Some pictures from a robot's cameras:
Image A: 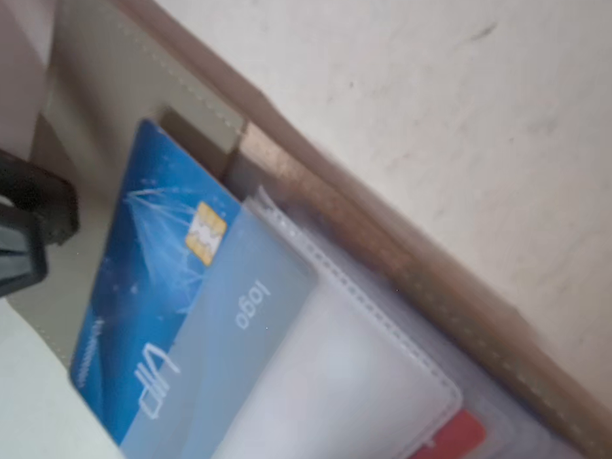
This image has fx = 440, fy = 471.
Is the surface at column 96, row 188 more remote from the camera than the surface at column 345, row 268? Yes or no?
Yes

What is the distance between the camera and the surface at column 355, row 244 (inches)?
About 3.5 in

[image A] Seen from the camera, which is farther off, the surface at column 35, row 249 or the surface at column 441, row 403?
The surface at column 35, row 249

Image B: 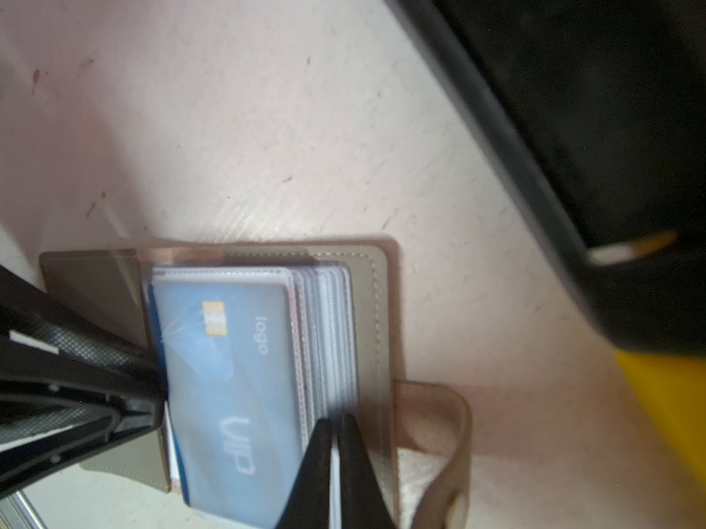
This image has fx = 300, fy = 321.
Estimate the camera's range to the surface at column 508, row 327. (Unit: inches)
About 3.2 in

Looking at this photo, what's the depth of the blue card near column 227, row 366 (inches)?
About 4.1 in

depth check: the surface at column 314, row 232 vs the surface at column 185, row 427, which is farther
The surface at column 185, row 427

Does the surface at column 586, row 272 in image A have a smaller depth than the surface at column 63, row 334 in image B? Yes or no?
Yes

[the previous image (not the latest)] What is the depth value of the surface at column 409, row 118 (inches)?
About 3.2 in

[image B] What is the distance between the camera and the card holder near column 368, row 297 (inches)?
About 3.5 in

